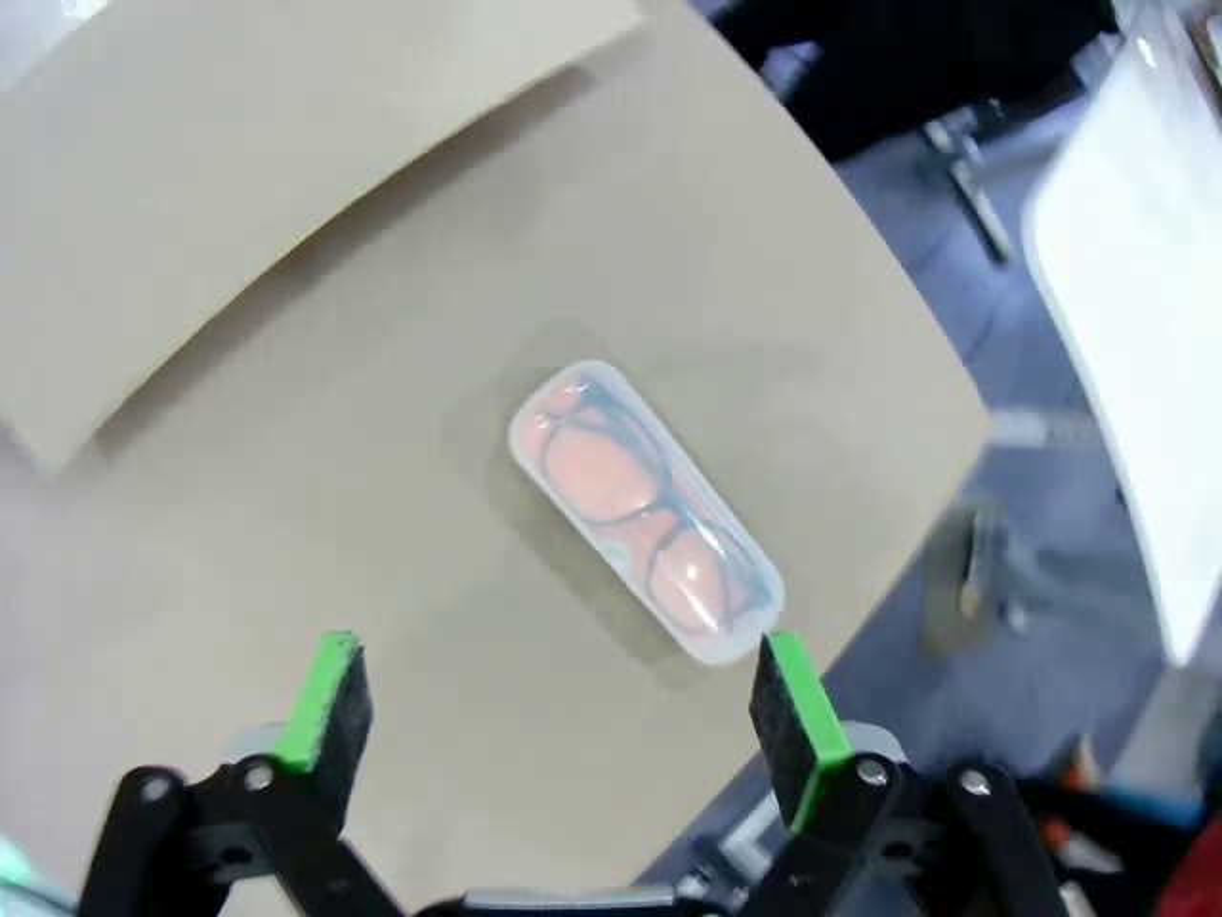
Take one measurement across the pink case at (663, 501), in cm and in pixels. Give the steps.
Real size ≈ 6.4 cm
Opposite edges: (601, 557), (698, 470)
Apparent size = √((698 - 601)² + (557 - 470)²) = 130 px
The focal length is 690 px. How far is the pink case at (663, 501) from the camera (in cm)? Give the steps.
Depth = focal length × real size / apparent size = 690 × 6.4 / 130 = 34.0 cm
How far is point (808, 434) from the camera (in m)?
0.372
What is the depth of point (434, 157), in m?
0.294
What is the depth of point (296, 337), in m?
0.276
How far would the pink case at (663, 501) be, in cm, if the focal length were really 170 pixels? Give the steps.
Depth = focal length × real size / apparent size = 170 × 6.4 / 130 = 8.4 cm
